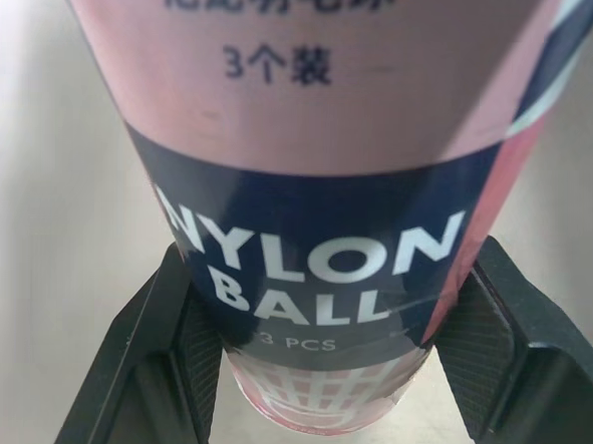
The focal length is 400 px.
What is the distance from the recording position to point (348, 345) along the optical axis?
61 millimetres

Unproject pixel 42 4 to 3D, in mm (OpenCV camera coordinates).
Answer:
(-115, -98, 173)

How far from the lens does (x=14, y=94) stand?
0.534 ft

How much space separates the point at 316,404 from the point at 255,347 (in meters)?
0.02

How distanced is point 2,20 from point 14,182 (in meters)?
0.08

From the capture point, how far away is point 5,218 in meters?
0.15

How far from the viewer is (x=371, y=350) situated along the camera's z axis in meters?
0.06

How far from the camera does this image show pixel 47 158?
15.4 centimetres

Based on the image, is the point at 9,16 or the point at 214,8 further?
the point at 9,16

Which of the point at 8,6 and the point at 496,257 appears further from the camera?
the point at 8,6

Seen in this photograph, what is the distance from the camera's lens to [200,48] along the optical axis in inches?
1.66

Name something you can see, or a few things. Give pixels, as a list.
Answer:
- tube (317,178)

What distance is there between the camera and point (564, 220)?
0.13m

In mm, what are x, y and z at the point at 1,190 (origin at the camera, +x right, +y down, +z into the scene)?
(-117, -12, 152)

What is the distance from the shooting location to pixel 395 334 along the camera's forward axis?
6.2 cm

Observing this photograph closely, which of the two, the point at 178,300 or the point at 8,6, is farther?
the point at 8,6

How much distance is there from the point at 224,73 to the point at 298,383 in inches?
2.15

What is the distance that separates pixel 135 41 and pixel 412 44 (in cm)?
3.1
